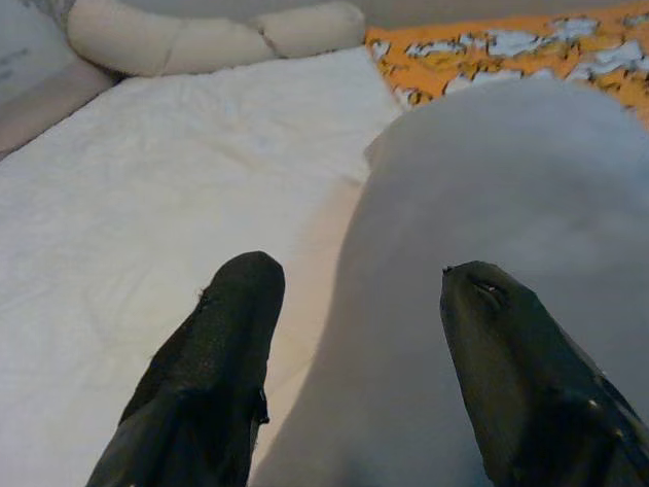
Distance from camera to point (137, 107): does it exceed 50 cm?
yes
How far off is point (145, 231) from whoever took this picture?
51.3 cm
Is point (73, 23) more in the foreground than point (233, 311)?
no
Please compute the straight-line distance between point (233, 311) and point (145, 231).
48.5 cm
